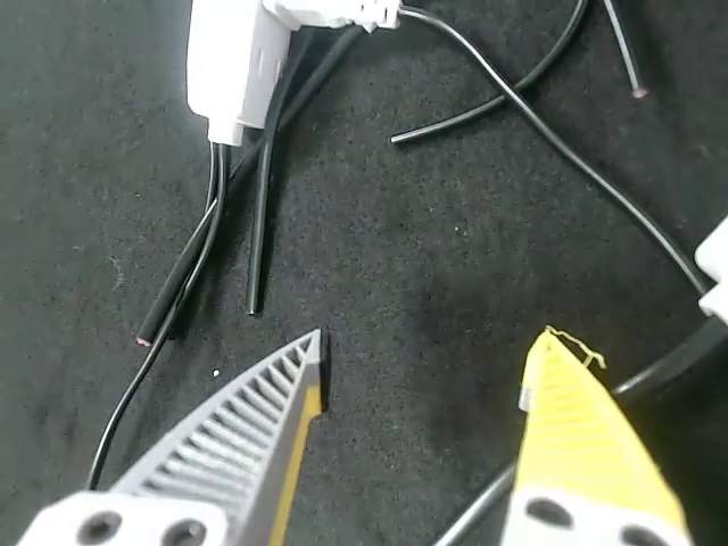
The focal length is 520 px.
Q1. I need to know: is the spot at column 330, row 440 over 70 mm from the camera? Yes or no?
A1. yes

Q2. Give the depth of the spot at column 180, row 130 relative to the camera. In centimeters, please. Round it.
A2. 20 cm

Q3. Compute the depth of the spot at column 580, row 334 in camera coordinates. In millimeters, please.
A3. 130 mm

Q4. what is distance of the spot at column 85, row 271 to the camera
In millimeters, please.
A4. 205 mm

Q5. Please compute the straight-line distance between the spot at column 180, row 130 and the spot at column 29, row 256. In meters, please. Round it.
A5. 0.09 m

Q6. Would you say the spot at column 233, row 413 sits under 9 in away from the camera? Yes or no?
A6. yes

